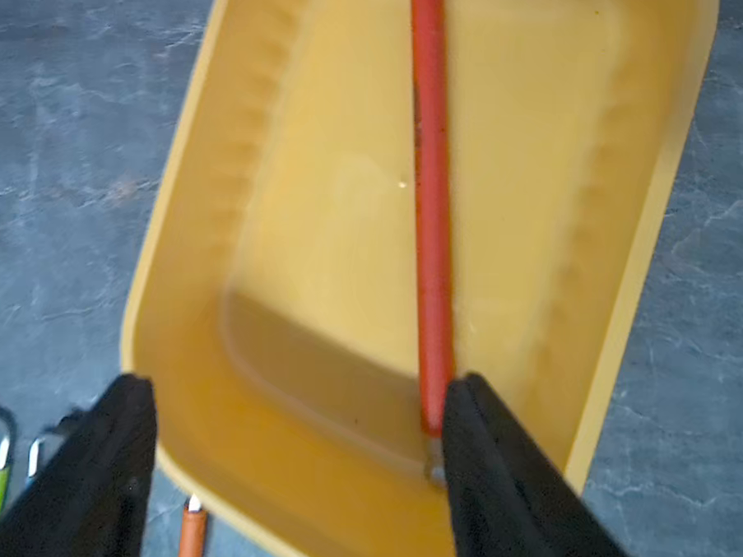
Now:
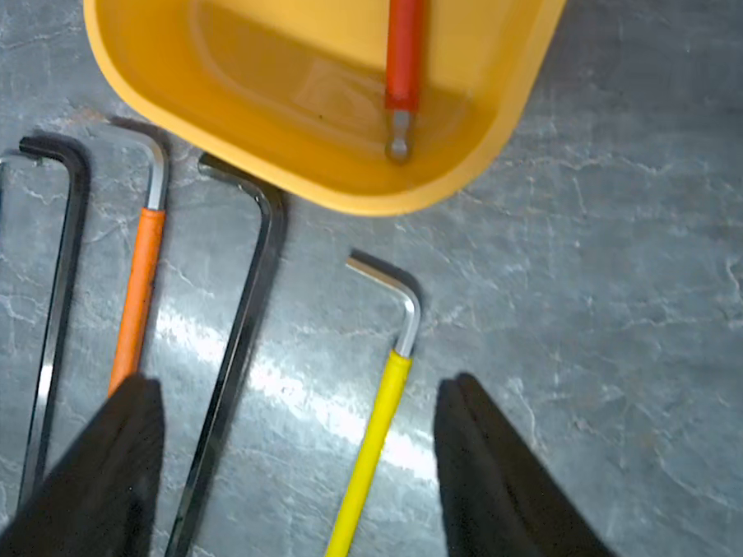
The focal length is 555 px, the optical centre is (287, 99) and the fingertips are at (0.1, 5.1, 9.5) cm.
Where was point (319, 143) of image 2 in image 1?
[355, 464]
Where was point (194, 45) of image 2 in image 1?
[225, 345]
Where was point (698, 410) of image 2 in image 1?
out of view
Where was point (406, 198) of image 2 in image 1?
out of view
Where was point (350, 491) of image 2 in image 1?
out of view
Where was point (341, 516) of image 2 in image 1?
out of view
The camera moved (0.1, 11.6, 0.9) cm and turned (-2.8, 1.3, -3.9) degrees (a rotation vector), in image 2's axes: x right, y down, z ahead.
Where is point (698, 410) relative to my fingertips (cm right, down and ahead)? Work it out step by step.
Match in image 1: out of view, so can't triangulate
Depth by eye ~ 20.2 cm
Right of the camera ~ 15.0 cm
Down from the camera ~ 10.6 cm
Offset = (right, down, depth) - fingertips = (15.0, 10.6, 20.2) - (0.1, 5.1, 9.5) = (14.9, 5.5, 10.7) cm
Would closing now pinch that exact spot? no
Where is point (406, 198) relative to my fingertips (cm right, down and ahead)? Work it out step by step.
Match in image 1: out of view, so can't triangulate
Depth by eye ~ 17.2 cm
Right of the camera ~ 3.7 cm
Down from the camera ~ 2.9 cm
Offset = (right, down, depth) - fingertips = (3.7, 2.9, 17.2) - (0.1, 5.1, 9.5) = (3.6, -2.2, 7.7) cm
Would closing now pinch that exact spot? no
